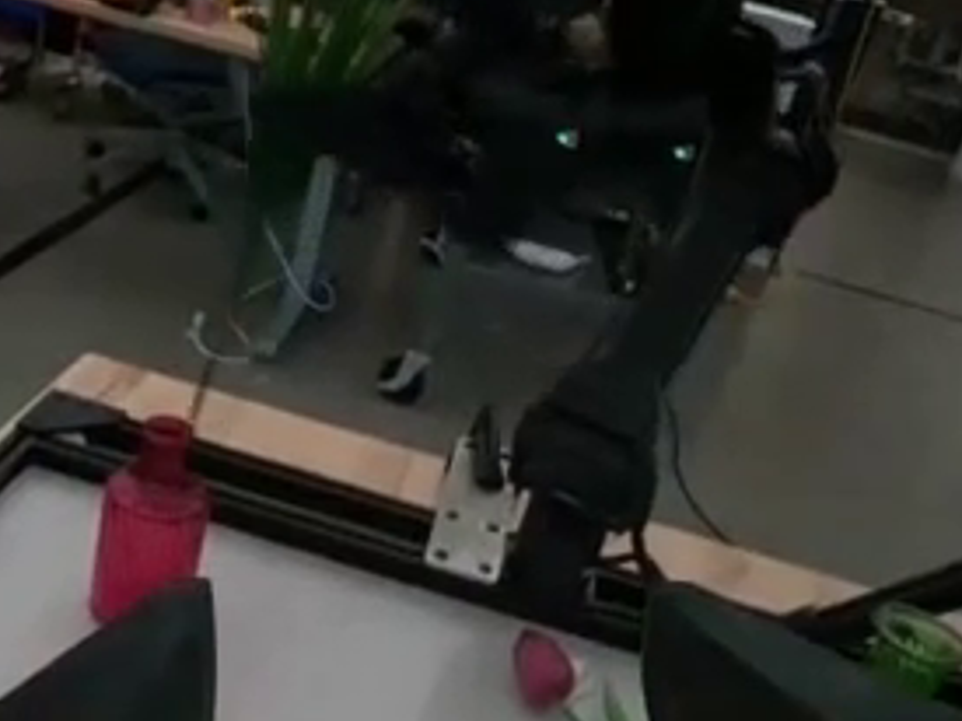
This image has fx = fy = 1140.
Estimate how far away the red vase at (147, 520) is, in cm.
61.5
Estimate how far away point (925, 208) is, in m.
5.653
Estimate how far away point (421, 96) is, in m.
0.487
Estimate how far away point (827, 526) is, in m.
2.751
